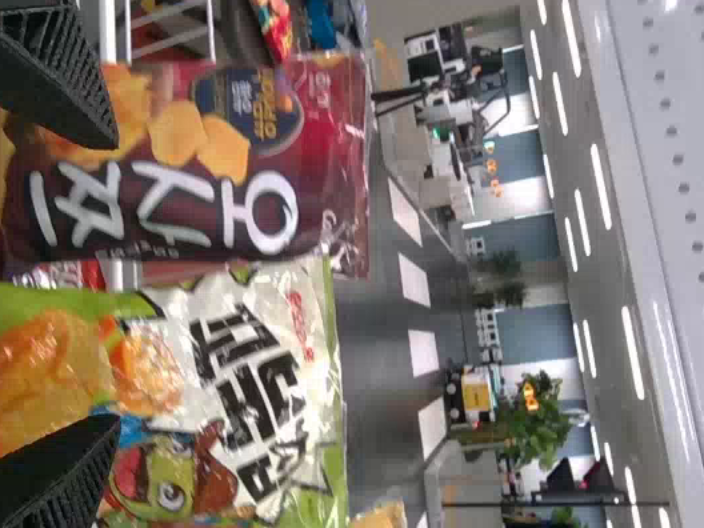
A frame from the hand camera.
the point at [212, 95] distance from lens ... 318mm
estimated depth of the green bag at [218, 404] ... 270mm
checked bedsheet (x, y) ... checked bedsheet not found
